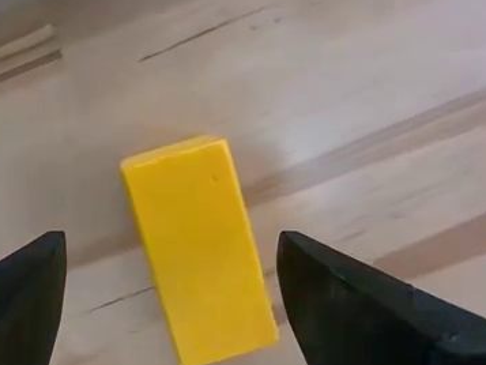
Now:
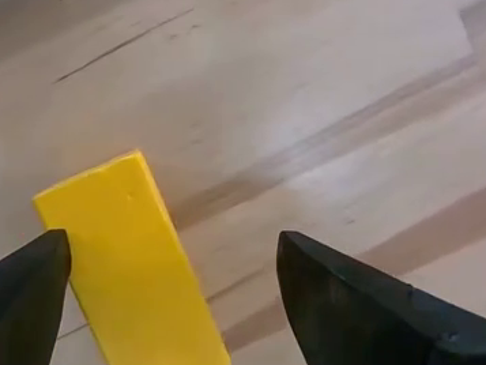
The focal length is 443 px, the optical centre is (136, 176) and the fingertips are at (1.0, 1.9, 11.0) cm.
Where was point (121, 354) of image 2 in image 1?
[182, 319]
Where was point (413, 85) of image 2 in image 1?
[475, 94]
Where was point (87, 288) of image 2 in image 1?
[158, 255]
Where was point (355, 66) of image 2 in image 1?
[422, 72]
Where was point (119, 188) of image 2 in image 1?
[204, 171]
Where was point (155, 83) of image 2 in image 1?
[233, 71]
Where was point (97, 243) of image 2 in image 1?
[175, 217]
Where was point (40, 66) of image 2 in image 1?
[126, 44]
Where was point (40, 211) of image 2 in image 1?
[126, 181]
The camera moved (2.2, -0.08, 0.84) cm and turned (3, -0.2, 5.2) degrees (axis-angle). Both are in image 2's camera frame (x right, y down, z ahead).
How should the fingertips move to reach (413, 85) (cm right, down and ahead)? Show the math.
Same point in image 1: (475, 94)
Lens distortion: small
Corrected for the turn = (475, 94) rotated by (-3, 0.2, -5.2) degrees = (466, 87)
Disparity in x = 466 - 413 = 53 px
Pixels from centre = 466 - 136 = 330 px
Depth = (focal length * move right - pixels from centre * move ahead) / disparity = (443 * 2.2 - 330 * 0.84) / 53 = (974.6 - 277.2) / 53 = 697.4 / 53 = 13.2 cm
Right of the camera ~ 8.4 cm
Down from the camera ~ -2.8 cm
Offset = (right, down, depth) - fingertips = (8.4, -2.8, 13.2) - (1.0, 1.9, 11.0) = (7.4, -4.7, 2.2) cm
Between the fingers? no
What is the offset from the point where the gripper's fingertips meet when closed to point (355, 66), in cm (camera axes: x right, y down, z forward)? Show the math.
Same point in image 1: (422, 72)
Lens distortion: small
Corrected for the turn = (422, 72) rotated by (-3, 0.2, -5.2) degrees = (411, 71)
Disparity in x = 411 - 355 = 56 px
Pixels from centre = 411 - 136 = 275 px
Depth = (focal length * move right - pixels from centre * move ahead) / disparity = (443 * 2.2 - 275 * 0.84) / 56 = (974.6 - 231) / 56 = 743.6 / 56 = 13.3 cm
Right of the camera ~ 6.7 cm
Down from the camera ~ -3.4 cm
Offset = (right, down, depth) - fingertips = (6.7, -3.4, 13.3) - (1.0, 1.9, 11.0) = (5.7, -5.3, 2.3) cm
Between the fingers? no
